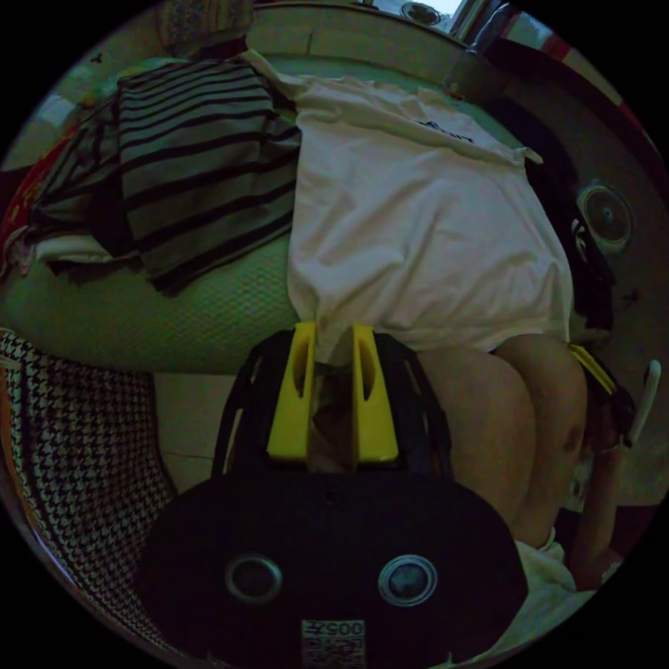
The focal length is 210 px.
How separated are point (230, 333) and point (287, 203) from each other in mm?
223

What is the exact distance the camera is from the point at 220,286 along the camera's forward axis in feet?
0.876

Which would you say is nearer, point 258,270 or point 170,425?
point 258,270

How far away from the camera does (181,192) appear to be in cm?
19.0

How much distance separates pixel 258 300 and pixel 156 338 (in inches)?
7.16

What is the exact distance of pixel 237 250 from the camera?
0.884 ft

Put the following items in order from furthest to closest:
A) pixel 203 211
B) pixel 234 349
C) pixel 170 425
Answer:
pixel 170 425, pixel 234 349, pixel 203 211

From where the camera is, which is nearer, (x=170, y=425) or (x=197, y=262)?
(x=197, y=262)

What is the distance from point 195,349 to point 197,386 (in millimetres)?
743

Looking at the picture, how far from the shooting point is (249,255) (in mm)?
281

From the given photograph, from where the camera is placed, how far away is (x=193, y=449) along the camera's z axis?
78.1 cm

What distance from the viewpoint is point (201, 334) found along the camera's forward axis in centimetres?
27.3

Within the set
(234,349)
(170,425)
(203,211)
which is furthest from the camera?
(170,425)

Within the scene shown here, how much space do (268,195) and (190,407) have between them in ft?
3.214

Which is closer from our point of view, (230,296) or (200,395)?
(230,296)

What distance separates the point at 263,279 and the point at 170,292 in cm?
13.9

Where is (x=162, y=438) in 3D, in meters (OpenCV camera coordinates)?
(-0.883, 0.525, 0.759)

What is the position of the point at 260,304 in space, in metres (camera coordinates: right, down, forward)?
(-0.105, -0.043, 0.283)

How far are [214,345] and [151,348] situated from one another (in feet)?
0.388

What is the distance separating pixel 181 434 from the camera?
30.95 inches

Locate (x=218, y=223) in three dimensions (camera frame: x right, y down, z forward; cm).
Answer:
(-16.4, -15.9, 24.6)

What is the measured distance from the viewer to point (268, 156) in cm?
25.7

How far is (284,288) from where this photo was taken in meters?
0.288
